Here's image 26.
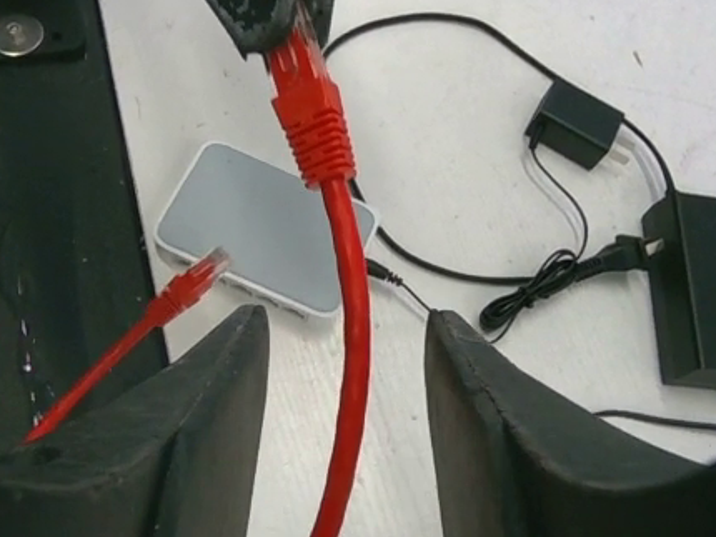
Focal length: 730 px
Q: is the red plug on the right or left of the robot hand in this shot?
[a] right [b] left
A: b
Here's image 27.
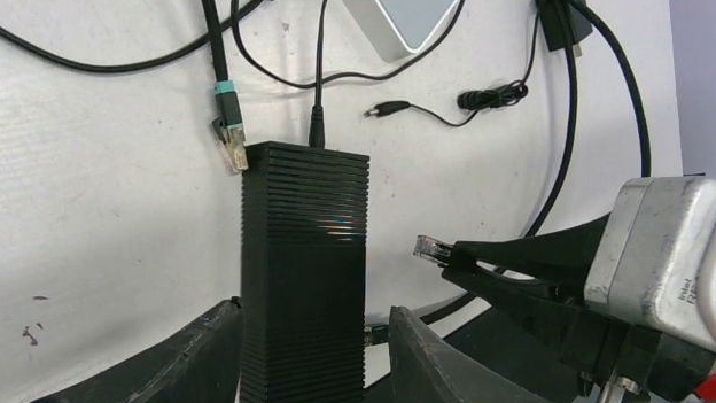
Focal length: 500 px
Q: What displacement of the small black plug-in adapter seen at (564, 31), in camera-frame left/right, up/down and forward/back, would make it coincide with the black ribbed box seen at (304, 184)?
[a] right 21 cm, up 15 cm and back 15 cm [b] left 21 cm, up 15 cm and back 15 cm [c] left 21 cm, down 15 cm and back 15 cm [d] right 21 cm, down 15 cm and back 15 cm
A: c
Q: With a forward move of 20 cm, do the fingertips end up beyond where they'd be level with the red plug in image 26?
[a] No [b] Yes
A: b
